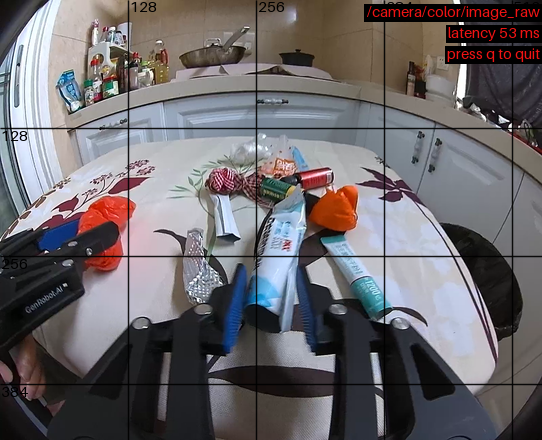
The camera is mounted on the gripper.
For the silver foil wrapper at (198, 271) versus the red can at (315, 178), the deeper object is the red can.
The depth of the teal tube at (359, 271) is 0.140 m.
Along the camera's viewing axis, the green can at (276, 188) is 0.222 m out.
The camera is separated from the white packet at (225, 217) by 0.186 m.
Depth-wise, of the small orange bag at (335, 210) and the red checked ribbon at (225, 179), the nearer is the small orange bag.
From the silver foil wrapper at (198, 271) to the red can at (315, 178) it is 0.182 m.
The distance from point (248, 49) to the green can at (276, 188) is 1.170 m.
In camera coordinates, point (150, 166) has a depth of 0.340 m.
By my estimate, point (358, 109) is 0.792 m from the camera.
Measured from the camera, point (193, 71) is 0.666 m away.
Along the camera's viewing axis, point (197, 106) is 0.623 m out.
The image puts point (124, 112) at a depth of 0.526 m.
